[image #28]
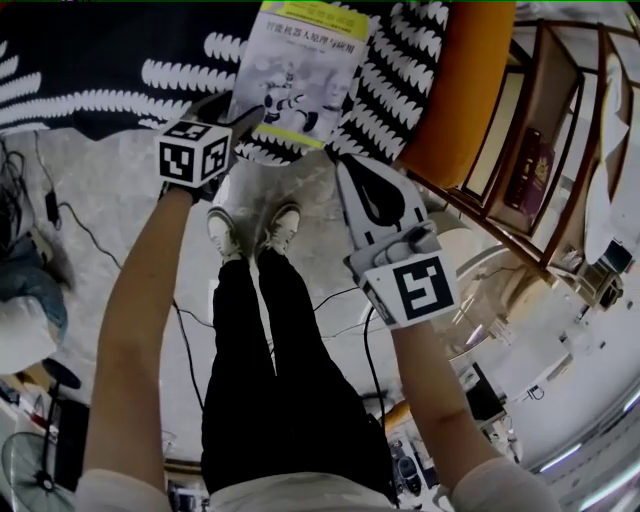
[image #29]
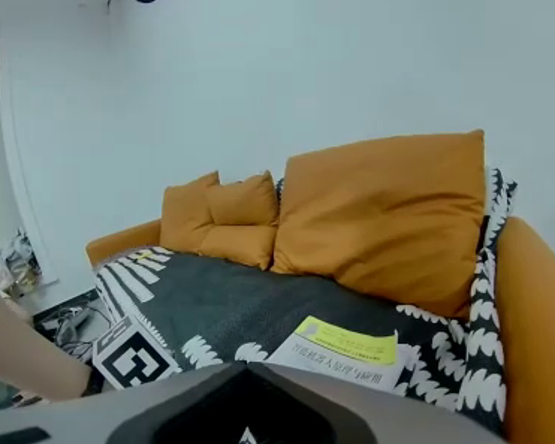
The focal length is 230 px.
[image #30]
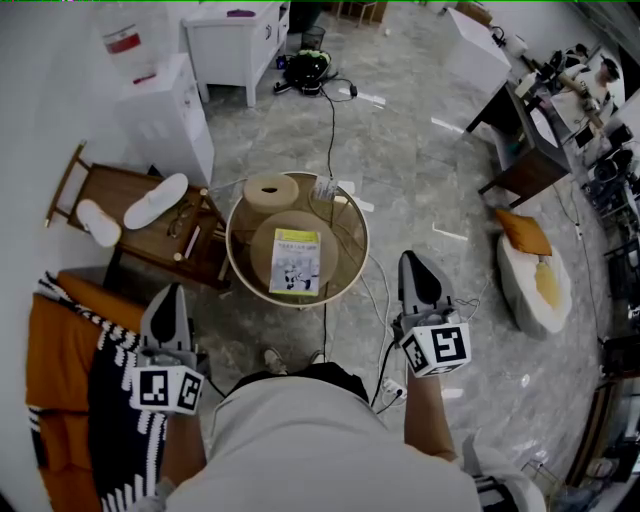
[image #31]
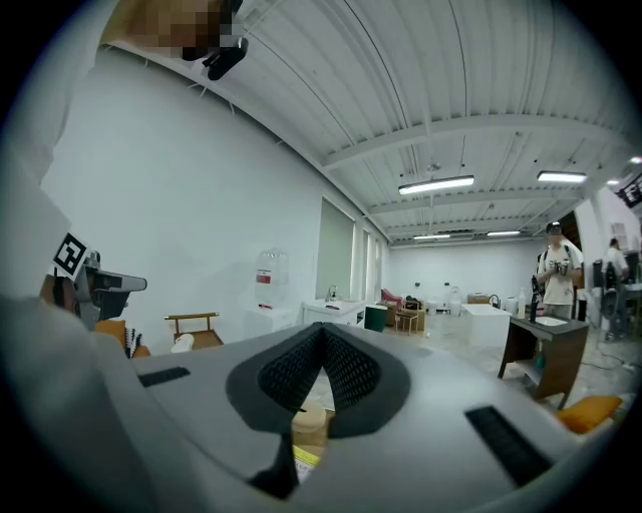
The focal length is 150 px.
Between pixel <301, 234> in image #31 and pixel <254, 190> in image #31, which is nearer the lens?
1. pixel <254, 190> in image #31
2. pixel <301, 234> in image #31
1.

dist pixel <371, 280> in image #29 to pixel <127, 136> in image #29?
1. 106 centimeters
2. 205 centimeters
2.

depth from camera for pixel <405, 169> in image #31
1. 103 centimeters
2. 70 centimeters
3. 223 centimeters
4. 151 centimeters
3.

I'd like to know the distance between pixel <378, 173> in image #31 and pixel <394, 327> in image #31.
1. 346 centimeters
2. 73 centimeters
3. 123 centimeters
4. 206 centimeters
1.

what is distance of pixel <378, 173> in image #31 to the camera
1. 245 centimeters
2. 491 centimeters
1.

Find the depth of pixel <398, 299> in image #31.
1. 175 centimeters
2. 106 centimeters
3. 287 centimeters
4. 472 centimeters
4.

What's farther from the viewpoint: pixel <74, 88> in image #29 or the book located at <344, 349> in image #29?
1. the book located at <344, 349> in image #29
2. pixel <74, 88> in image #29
2.

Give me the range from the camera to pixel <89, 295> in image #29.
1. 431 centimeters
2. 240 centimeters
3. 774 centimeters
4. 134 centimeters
4.

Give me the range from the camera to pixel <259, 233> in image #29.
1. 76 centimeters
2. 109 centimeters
1.

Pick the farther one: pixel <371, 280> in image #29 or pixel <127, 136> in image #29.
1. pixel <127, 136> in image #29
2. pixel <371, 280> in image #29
1.

